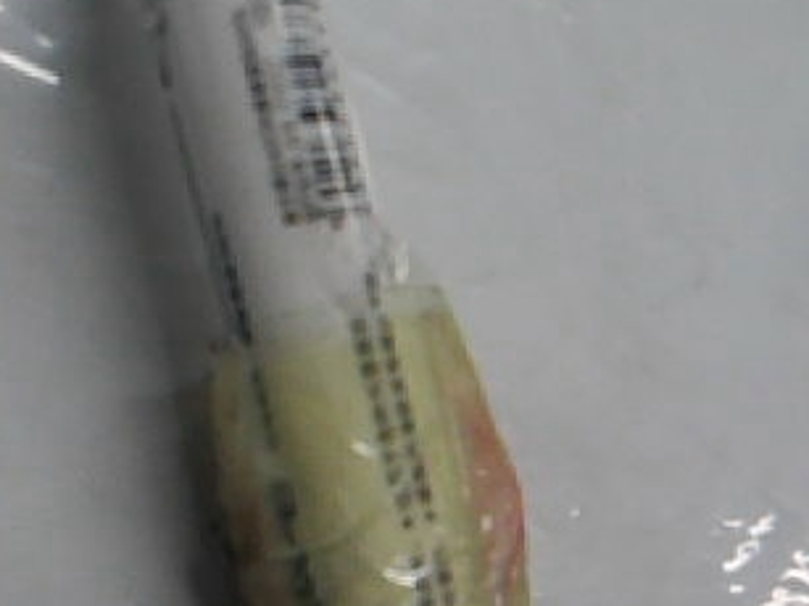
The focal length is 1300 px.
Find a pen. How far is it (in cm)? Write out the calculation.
Location: (364, 478)
Opposite edges: (217, 459), (477, 381)
Apparent span = sqrt((477 - 217)^2 + (459 - 381)^2) = 271 px
Actual span: about 2.5 cm
Depth = focal length * actual span / apparent span = 1300 * 2.5 / 271 = 12.0 cm
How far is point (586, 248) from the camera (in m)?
0.15
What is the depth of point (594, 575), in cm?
14.6
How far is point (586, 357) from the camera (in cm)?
14.8
